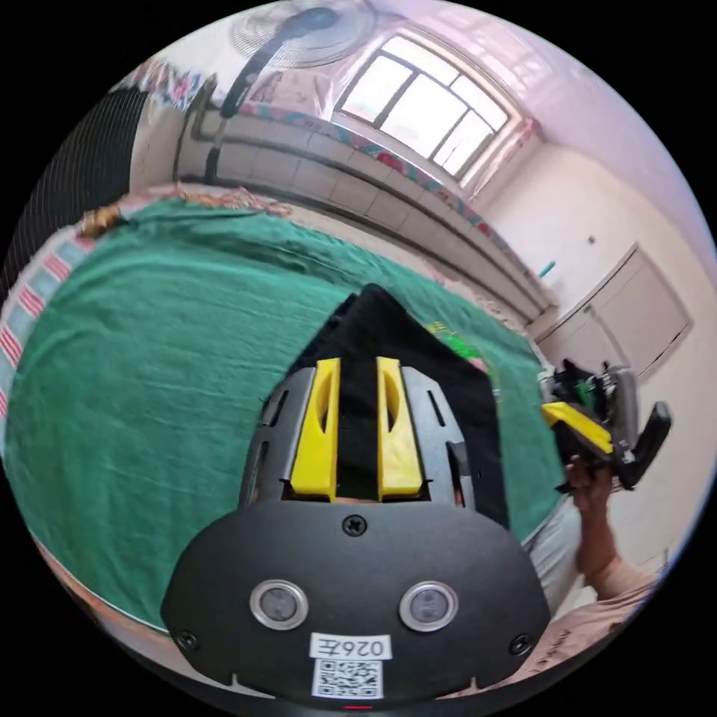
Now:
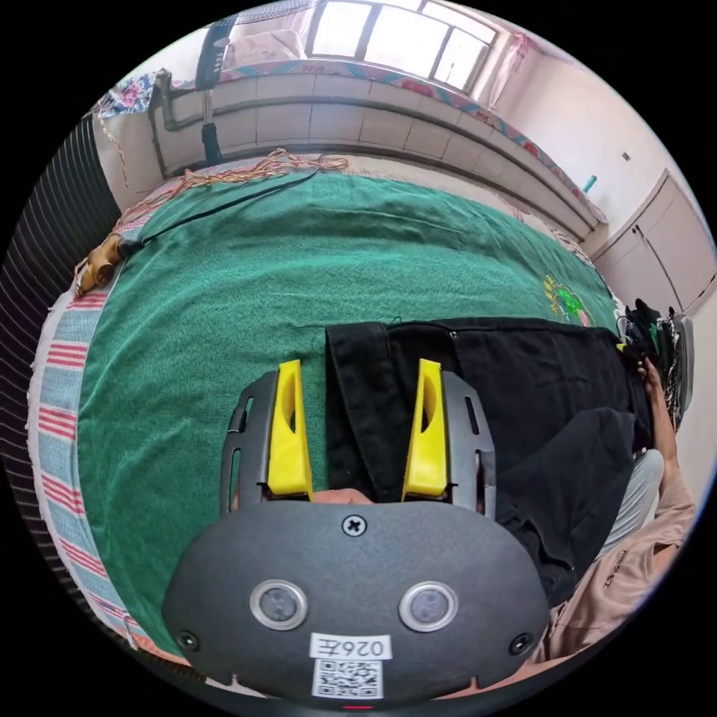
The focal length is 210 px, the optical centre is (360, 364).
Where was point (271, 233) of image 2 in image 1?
[202, 245]
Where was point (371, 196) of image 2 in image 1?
[282, 236]
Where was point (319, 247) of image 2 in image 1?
[224, 261]
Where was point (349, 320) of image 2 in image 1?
[209, 301]
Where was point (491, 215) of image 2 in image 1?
[394, 269]
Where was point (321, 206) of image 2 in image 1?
[241, 236]
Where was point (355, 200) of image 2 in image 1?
[268, 237]
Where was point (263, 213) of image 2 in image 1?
[205, 231]
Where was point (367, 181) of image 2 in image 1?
[290, 227]
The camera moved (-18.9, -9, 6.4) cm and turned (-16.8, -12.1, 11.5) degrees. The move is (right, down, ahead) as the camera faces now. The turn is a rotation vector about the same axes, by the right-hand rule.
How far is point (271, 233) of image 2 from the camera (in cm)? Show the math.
In image 1: (202, 245)
Lens distortion: too large to triangulate
Estimated depth ≈ 25.2 cm
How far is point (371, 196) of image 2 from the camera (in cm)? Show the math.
In image 1: (282, 236)
Lens distortion: too large to triangulate
Estimated depth ≈ 29.6 cm
